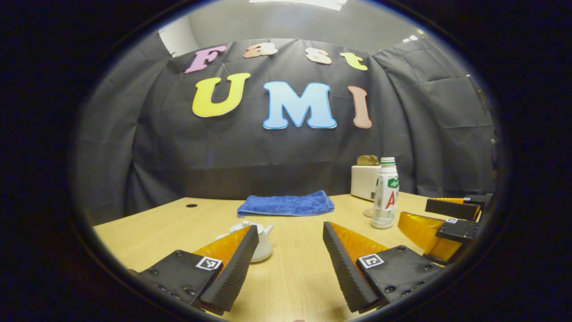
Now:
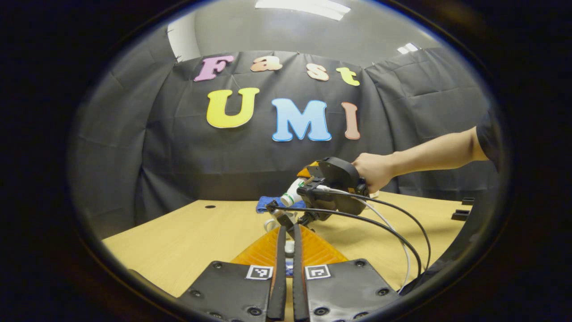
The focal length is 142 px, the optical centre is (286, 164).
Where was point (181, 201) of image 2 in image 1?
[168, 198]
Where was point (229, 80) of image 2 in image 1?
[219, 69]
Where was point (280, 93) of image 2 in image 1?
[274, 77]
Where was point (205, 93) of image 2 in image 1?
[193, 83]
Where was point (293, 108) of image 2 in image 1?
[289, 91]
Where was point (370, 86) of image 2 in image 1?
[379, 72]
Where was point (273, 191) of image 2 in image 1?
[265, 189]
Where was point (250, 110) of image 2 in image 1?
[238, 95]
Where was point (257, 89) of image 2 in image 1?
[248, 74]
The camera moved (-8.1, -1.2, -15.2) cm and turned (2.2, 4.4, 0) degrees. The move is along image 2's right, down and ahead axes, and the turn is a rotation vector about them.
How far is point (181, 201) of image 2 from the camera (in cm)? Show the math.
In image 1: (168, 198)
Lens distortion: too large to triangulate
Depth ~ 70.3 cm
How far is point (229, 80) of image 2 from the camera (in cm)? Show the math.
In image 1: (219, 69)
Lens distortion: too large to triangulate
Depth ~ 80.8 cm
